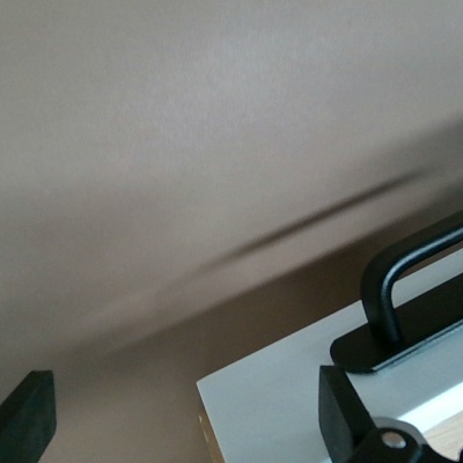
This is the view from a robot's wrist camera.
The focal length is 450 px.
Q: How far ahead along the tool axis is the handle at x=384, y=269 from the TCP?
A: Around 2.0 cm to go.
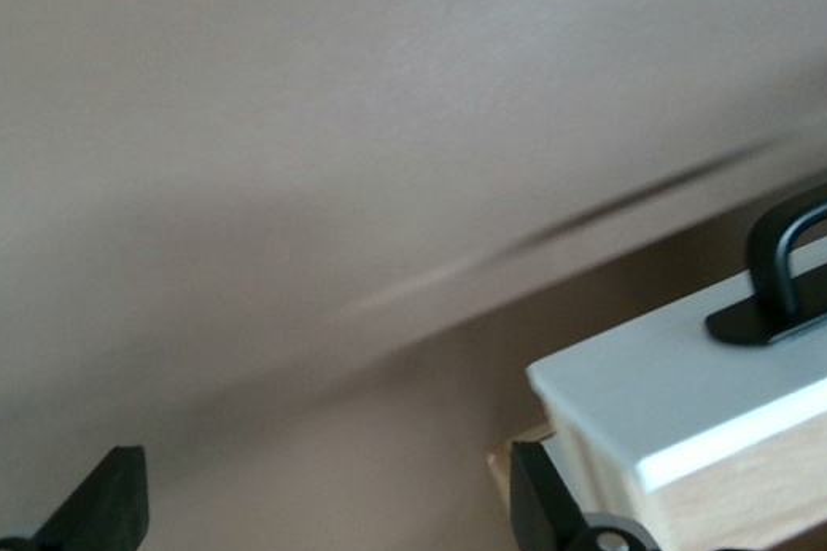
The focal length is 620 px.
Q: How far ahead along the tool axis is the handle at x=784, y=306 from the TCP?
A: Around 6.2 cm to go.
